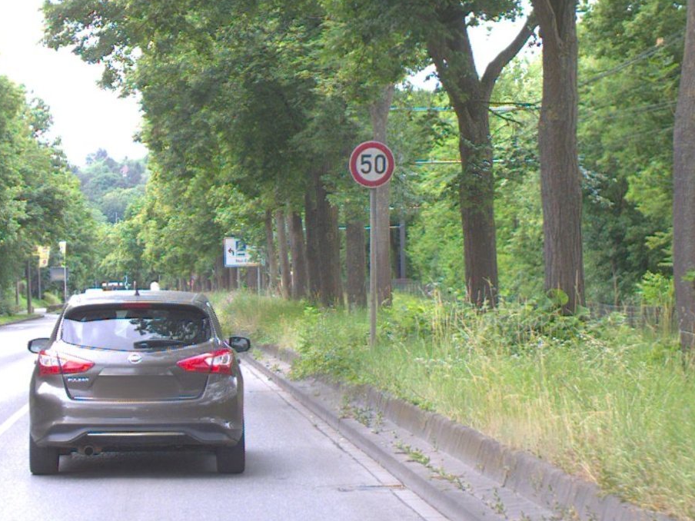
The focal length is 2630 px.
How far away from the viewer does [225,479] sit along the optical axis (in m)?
21.2

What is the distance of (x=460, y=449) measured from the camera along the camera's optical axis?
72.1ft

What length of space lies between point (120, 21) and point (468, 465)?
769 inches

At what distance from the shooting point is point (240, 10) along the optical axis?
1345 inches

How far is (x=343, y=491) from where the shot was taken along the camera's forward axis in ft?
66.1

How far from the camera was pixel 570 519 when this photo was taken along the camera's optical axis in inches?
610

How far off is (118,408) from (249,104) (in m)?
39.8

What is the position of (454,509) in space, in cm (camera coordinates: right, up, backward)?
(74, -171, -1823)

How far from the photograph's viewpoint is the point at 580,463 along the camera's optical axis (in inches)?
593

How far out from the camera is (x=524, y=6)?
33.6 metres

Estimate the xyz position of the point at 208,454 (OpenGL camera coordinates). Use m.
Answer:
(-1.11, -1.55, -21.18)

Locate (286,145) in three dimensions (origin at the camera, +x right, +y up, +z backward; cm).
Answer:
(-166, 312, -7198)

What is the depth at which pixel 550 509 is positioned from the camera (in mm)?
16410

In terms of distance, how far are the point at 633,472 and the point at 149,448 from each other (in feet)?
22.9

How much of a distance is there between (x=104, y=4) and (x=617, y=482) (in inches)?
983

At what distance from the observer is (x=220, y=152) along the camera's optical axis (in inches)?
2625
